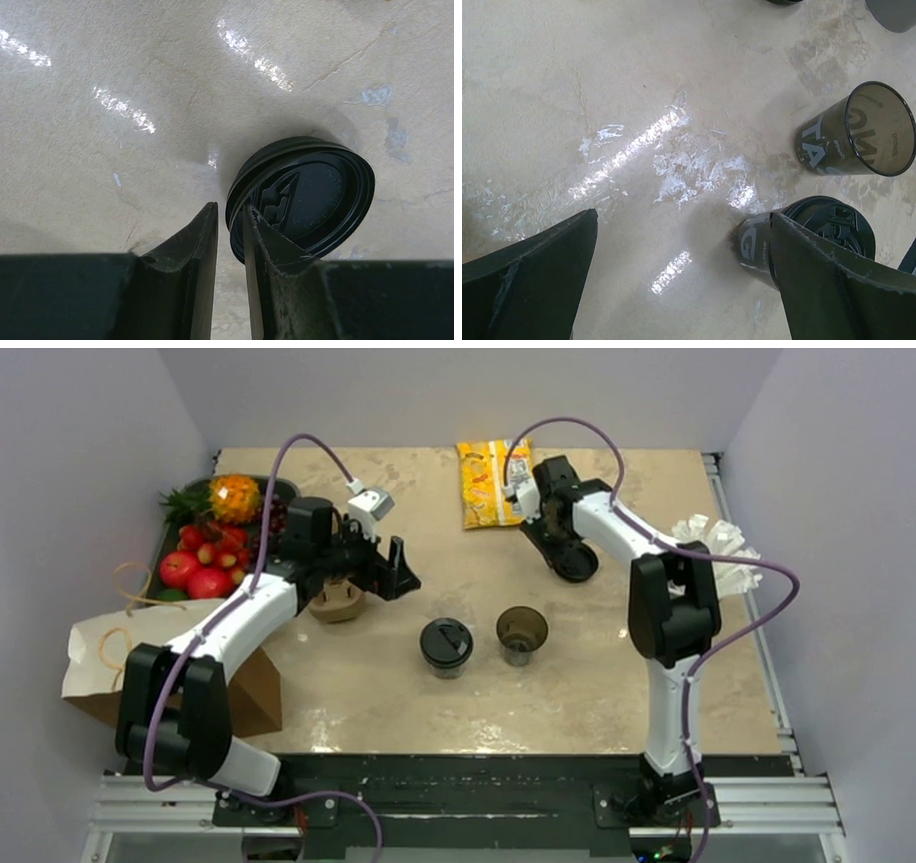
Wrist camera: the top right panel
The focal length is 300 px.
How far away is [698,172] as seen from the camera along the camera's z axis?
304 millimetres

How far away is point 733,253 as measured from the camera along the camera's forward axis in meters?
0.302

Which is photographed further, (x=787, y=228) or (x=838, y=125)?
(x=838, y=125)

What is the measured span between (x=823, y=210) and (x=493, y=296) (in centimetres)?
19.8

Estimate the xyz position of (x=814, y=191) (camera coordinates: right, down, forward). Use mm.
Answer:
(146, 25, 346)

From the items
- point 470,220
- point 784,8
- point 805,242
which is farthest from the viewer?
point 784,8

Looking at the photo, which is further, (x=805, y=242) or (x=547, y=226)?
(x=547, y=226)

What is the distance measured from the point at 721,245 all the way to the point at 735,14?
0.262 metres

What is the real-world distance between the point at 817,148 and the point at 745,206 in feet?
0.302

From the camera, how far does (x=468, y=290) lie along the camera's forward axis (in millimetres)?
66

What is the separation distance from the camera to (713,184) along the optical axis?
30.6 cm

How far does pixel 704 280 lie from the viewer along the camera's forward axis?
28.8 centimetres

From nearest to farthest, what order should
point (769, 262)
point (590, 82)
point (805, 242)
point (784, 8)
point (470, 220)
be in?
1. point (805, 242)
2. point (769, 262)
3. point (470, 220)
4. point (590, 82)
5. point (784, 8)

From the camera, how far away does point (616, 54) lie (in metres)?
0.295

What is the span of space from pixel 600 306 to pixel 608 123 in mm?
161

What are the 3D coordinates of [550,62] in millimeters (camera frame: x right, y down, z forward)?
(-124, -97, 274)

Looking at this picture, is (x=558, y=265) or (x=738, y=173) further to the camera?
(x=738, y=173)

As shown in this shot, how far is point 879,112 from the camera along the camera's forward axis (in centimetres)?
30.1

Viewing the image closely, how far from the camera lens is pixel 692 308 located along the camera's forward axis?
28.1 centimetres

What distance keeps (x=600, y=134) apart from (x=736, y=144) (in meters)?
0.138

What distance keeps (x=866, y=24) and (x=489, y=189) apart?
0.501 metres

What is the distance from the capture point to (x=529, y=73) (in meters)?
0.267

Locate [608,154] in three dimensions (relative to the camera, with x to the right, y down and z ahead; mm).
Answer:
(-73, -14, 278)
